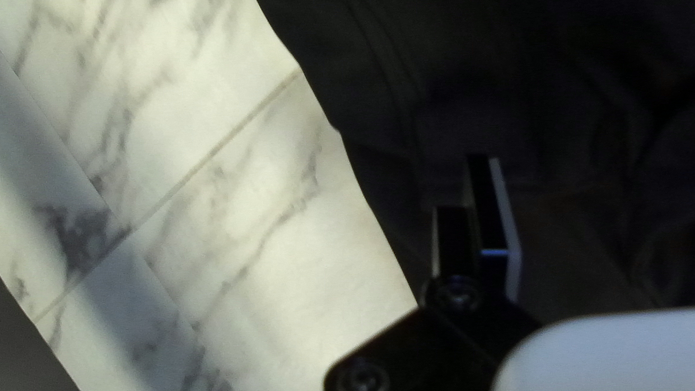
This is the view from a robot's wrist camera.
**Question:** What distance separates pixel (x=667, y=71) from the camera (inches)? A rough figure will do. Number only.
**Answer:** 7

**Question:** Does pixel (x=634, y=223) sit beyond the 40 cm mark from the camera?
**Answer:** No.

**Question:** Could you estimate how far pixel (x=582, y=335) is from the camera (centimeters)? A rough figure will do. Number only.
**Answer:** 8

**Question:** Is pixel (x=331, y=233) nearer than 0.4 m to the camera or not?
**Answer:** Yes.

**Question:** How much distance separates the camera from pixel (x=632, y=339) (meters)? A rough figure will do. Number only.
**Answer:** 0.08

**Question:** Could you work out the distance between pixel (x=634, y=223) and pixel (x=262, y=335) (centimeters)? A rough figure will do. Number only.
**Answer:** 20

